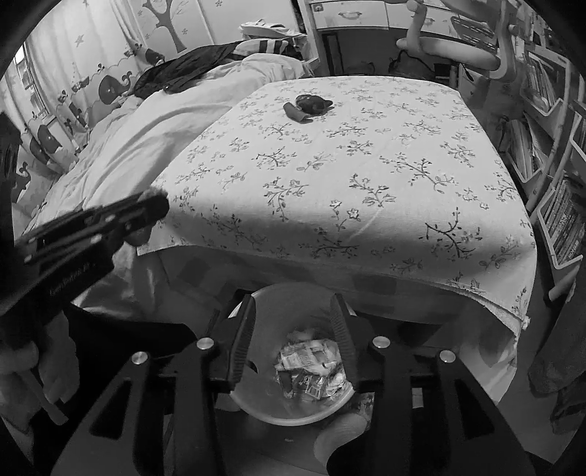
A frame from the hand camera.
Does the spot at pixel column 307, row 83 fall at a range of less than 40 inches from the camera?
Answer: Yep
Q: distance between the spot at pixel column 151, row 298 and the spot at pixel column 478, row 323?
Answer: 19.0 inches
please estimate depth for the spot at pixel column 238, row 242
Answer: 10.4 inches
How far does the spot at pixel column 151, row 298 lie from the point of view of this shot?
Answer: 12.6 inches
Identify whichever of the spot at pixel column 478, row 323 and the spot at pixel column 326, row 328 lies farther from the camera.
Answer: The spot at pixel column 326, row 328
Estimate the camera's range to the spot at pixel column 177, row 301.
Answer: 15.9 inches
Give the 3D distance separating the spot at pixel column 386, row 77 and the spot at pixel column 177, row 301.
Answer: 27.9 inches
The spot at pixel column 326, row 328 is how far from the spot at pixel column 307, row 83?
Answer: 23.1 inches
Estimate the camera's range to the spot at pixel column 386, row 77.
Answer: 16.1 inches
